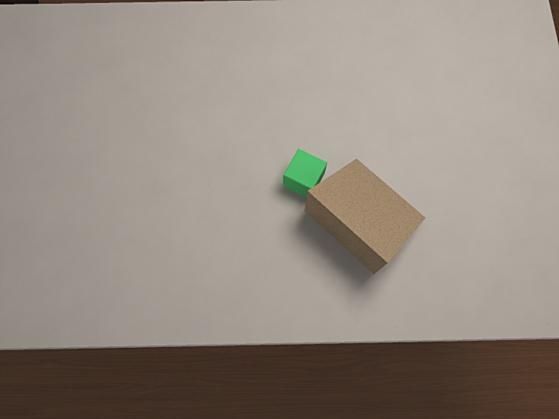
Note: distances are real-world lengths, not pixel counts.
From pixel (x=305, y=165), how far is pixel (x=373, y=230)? About 14cm
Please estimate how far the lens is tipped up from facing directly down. About 17°
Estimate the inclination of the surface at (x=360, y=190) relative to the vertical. About 52°
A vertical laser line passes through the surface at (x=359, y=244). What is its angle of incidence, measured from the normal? About 90°
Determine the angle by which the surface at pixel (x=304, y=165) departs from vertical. About 90°
